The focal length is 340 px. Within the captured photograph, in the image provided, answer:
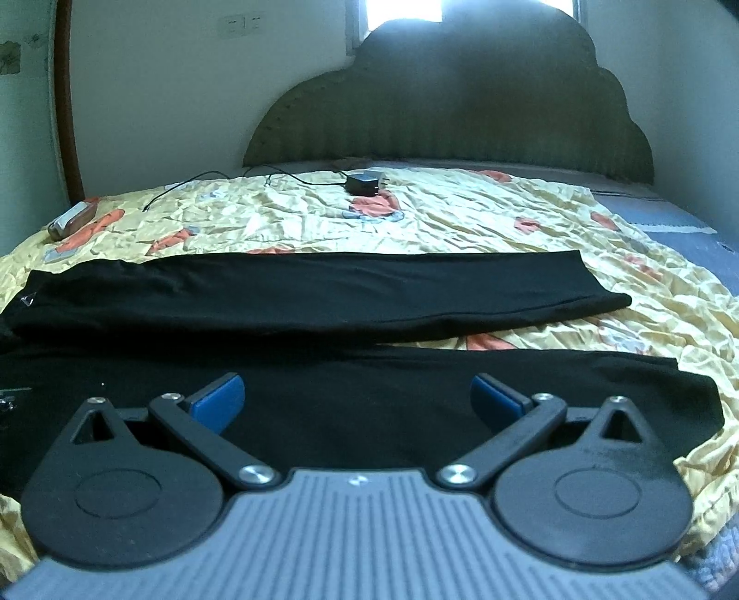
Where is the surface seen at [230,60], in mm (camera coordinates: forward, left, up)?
(948, 442, 813)

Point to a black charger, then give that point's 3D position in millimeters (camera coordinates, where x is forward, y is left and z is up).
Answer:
(363, 183), at (671, -14, 220)

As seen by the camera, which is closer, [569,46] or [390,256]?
[390,256]

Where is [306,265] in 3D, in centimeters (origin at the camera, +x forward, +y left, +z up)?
(40.2, 5.8, 3.1)

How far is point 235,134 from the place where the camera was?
1084 mm

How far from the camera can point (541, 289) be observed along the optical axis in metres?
0.354

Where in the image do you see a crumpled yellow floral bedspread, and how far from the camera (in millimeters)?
[462,216], 556 millimeters

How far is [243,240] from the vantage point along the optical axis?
476 mm

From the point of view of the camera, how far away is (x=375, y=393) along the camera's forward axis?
0.237 m

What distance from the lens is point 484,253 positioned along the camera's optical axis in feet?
1.386

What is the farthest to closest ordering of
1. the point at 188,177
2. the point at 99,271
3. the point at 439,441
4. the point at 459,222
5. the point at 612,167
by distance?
the point at 612,167, the point at 188,177, the point at 459,222, the point at 99,271, the point at 439,441

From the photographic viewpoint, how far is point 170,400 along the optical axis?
0.082m

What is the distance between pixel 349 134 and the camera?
3.697 feet

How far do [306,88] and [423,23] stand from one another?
0.500m

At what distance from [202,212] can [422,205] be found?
0.410 metres

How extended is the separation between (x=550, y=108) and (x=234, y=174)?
4.356 feet

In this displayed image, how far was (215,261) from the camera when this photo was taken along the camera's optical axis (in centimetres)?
40.3

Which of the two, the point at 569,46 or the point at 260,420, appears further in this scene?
the point at 569,46

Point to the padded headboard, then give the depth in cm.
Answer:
(439, 106), 111.4 cm

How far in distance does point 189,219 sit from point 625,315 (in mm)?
682
